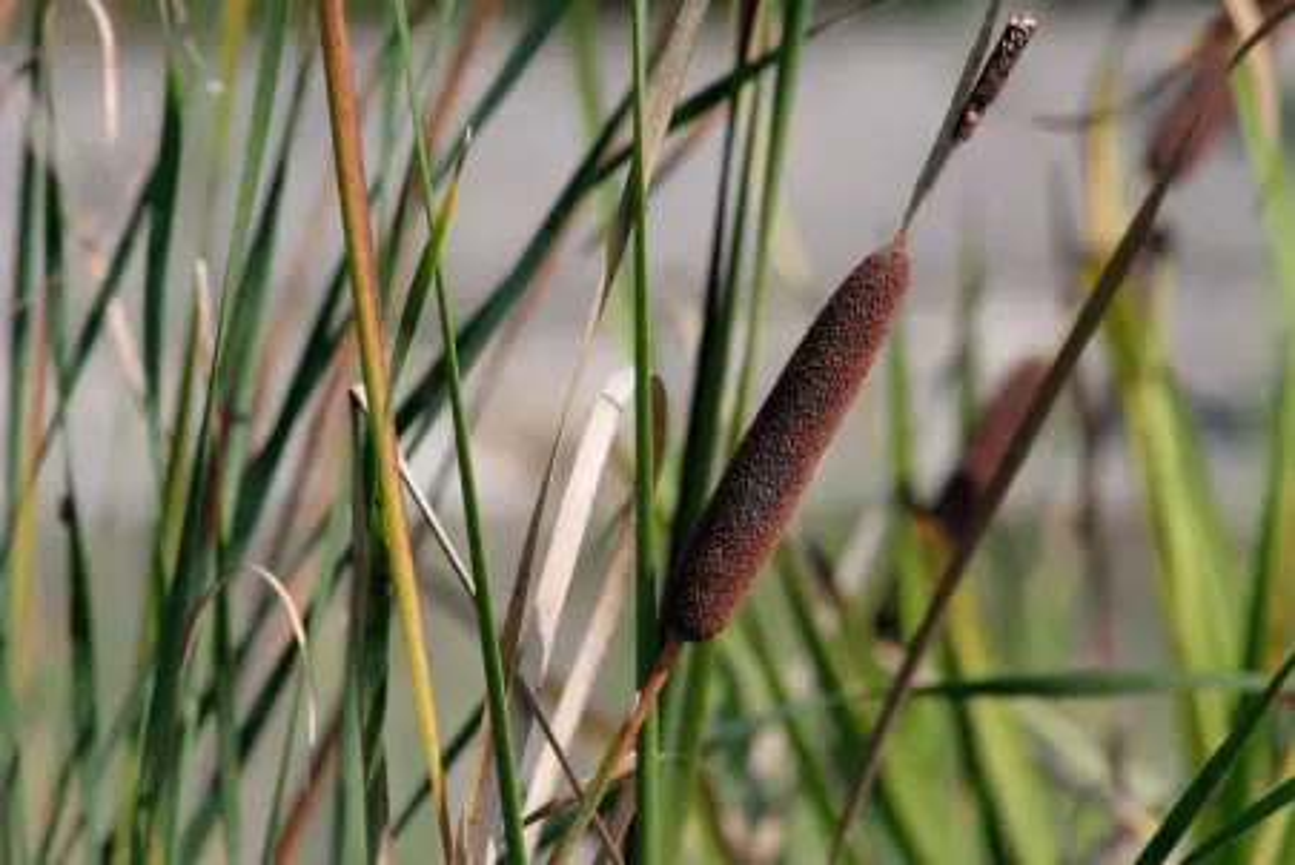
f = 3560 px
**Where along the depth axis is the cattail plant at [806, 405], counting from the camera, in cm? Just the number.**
105.3

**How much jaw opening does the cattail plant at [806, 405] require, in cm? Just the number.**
2.1

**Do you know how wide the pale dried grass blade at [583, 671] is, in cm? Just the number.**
0.9

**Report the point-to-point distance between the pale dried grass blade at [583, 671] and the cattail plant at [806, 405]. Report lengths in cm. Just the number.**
18.4

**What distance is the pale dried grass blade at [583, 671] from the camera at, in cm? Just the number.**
119.9

